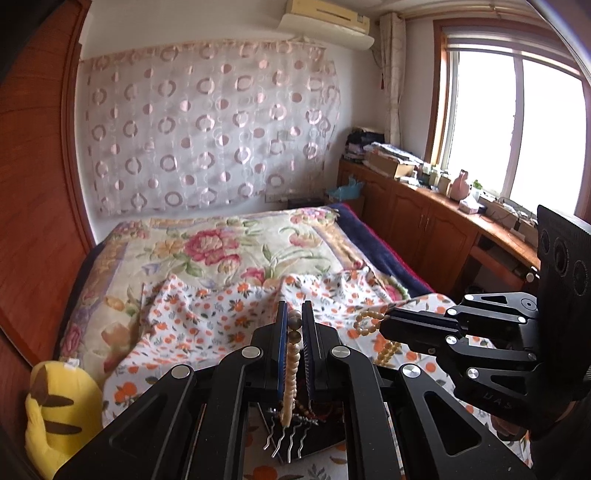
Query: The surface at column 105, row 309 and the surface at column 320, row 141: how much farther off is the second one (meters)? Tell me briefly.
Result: It's 1.4 m farther away.
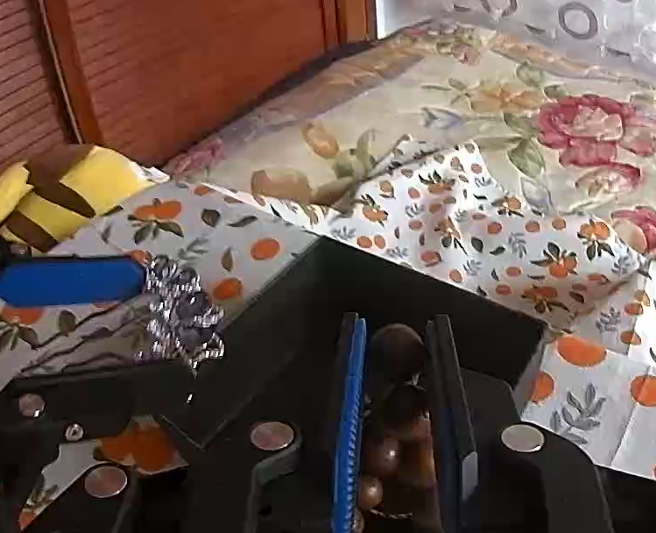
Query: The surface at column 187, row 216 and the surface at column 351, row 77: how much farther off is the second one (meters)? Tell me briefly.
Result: It's 0.7 m farther away.
